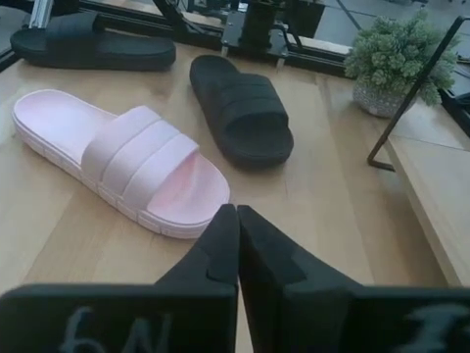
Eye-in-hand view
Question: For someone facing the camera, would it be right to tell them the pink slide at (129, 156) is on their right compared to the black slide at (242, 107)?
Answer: yes

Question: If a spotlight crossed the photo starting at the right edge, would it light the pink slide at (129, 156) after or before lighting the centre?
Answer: after

